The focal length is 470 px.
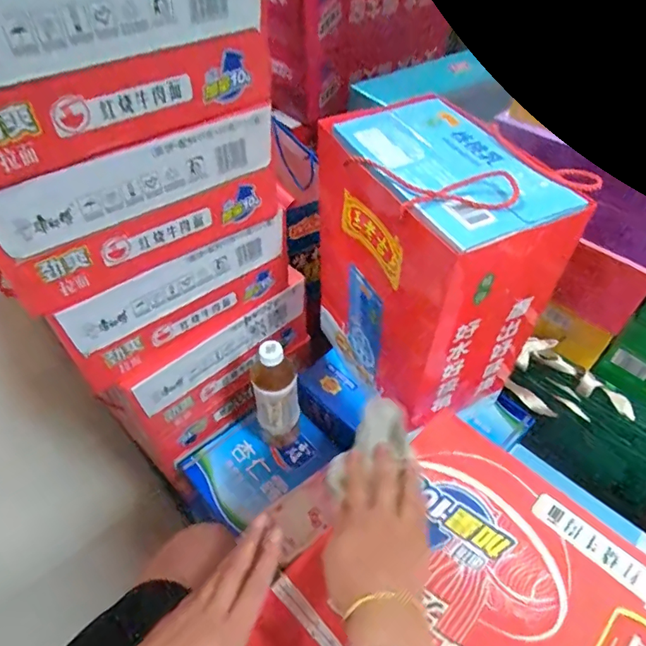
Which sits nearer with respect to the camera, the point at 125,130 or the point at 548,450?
the point at 125,130

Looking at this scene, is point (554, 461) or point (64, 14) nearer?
point (64, 14)

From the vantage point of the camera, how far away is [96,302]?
0.511 m

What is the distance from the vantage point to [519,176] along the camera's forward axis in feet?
1.559

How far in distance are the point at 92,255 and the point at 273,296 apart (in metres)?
0.274

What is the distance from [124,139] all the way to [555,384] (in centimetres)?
66.4

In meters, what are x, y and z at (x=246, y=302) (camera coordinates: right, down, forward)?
(-0.107, -0.029, 0.668)

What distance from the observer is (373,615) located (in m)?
0.320

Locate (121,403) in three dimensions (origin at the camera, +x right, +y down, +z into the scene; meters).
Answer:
(-0.267, 0.107, 0.627)

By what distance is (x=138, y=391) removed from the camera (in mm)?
611

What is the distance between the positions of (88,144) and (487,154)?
394 mm

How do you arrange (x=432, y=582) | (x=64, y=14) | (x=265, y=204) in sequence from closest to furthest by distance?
(x=64, y=14) → (x=432, y=582) → (x=265, y=204)

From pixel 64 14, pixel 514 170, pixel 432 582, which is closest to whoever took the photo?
pixel 64 14

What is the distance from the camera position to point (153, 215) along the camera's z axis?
493 millimetres

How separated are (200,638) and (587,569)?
0.336 meters

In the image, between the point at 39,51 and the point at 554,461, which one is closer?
the point at 39,51

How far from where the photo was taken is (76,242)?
45.6 centimetres

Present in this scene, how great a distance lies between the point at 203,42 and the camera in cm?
42.6

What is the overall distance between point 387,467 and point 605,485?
1.353ft

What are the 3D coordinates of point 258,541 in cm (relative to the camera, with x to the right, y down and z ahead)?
(-5.7, 19.5, 42.3)

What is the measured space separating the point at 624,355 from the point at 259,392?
20.92 inches

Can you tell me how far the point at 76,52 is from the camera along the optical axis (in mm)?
366

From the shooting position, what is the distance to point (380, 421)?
0.518 metres
